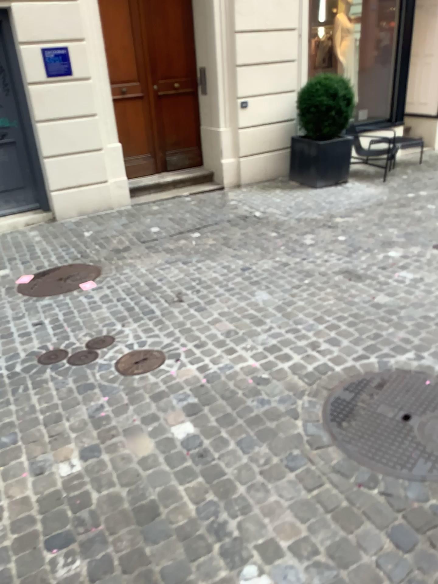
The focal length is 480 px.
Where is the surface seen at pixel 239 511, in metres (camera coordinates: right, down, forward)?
(0.08, 0.82, 1.73)

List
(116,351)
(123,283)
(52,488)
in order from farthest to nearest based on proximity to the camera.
1. (123,283)
2. (116,351)
3. (52,488)

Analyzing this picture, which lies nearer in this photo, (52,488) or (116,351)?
(52,488)

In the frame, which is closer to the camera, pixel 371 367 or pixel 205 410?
pixel 205 410

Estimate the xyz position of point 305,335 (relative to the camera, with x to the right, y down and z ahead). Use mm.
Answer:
(519, 294, 2818)

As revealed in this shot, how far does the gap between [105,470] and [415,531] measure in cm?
120

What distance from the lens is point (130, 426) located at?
7.33 feet

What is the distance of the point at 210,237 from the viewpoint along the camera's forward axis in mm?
4734

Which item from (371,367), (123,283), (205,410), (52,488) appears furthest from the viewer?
(123,283)

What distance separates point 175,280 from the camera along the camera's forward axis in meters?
3.83

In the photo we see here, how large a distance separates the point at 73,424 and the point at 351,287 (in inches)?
81.3

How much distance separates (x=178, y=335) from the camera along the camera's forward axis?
3.00m

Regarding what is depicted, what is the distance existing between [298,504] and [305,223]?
11.5 feet

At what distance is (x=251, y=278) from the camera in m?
3.70

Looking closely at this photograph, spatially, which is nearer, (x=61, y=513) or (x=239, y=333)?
(x=61, y=513)

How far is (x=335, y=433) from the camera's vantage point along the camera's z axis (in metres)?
2.04

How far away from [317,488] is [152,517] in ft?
2.03

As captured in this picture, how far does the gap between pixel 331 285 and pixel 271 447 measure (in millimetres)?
1692

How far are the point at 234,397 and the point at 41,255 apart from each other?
3.16 meters

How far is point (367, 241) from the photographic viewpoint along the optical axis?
423cm

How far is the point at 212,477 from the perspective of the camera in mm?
1893

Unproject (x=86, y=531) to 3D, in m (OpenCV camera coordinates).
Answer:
(-0.48, 0.89, 1.73)

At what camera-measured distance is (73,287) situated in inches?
156
